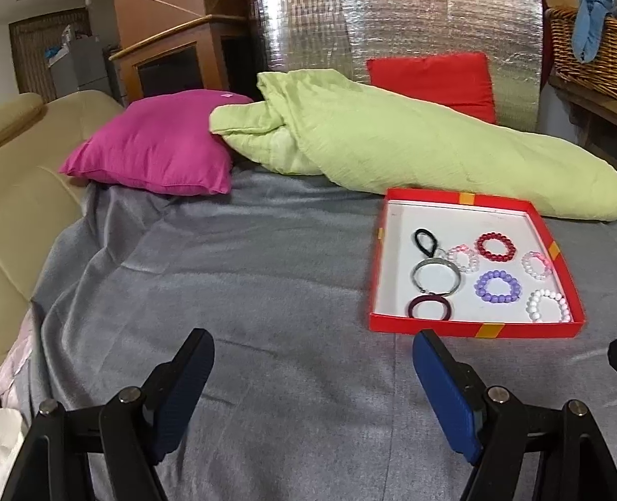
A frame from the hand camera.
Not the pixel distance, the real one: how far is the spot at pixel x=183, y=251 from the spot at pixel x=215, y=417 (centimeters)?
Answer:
31.4 cm.
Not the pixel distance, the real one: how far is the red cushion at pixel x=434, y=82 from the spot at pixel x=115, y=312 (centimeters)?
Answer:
102.5 cm.
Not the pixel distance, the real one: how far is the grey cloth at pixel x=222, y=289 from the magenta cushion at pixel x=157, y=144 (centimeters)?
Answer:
35.9 cm.
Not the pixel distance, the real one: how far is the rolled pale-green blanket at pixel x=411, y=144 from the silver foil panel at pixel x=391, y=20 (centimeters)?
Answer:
67.6 cm.
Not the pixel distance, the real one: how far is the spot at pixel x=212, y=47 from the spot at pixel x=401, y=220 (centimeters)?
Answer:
78.5 cm.
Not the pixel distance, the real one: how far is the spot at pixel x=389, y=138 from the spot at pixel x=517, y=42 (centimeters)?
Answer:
78.9 cm.
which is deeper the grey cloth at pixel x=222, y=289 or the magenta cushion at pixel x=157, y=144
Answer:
The magenta cushion.
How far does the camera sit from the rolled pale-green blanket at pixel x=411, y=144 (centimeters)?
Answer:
45.5 cm.
